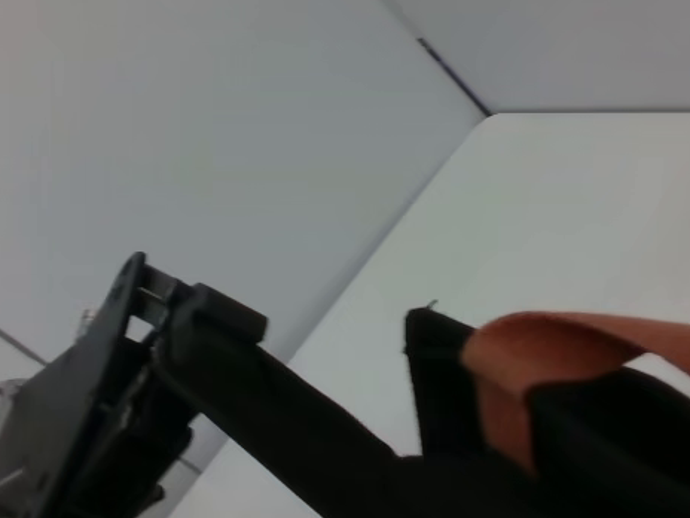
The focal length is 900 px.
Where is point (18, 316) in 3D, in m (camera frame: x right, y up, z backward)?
(-0.254, -0.044, -0.698)

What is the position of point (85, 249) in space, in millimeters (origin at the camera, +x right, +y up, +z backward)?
(-206, 8, -709)

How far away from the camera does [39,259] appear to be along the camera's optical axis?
0.697 m

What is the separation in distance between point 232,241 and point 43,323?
0.538ft

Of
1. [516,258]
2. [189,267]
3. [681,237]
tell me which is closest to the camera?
[681,237]

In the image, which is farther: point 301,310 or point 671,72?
point 301,310

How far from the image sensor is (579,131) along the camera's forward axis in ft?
2.220

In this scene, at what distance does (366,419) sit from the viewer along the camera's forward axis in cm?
62.6

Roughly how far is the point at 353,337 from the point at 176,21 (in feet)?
0.938

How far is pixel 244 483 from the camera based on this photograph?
0.687 meters

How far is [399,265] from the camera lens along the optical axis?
736mm

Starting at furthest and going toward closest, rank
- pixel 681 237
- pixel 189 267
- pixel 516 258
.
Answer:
pixel 189 267 → pixel 516 258 → pixel 681 237

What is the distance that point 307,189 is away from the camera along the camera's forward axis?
0.773 metres

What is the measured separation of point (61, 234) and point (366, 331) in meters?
0.250

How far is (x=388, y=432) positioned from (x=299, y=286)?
21.9cm

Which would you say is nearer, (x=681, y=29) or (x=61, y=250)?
(x=681, y=29)

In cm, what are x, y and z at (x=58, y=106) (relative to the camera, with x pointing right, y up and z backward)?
(-21.9, 11.7, -68.1)

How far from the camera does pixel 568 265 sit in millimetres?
580

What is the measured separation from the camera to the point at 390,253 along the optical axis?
760 millimetres

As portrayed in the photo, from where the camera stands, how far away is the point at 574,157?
657 mm

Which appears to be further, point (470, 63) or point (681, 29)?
point (470, 63)

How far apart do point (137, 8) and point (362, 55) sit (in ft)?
0.635

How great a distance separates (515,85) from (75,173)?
357mm
